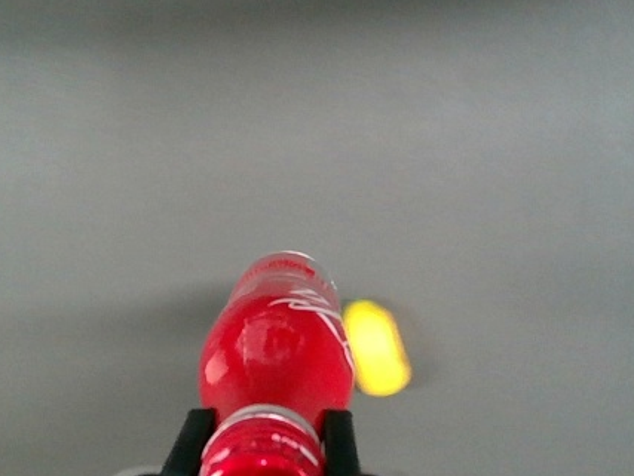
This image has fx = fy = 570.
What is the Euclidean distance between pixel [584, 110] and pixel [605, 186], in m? 0.067 metres.
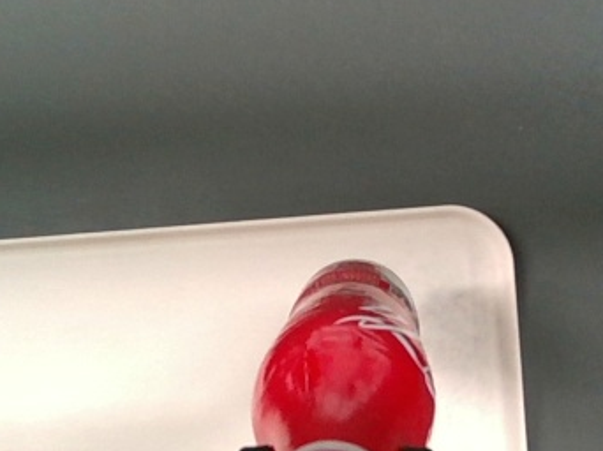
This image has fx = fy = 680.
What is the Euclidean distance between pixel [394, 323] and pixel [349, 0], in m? 0.277 metres.
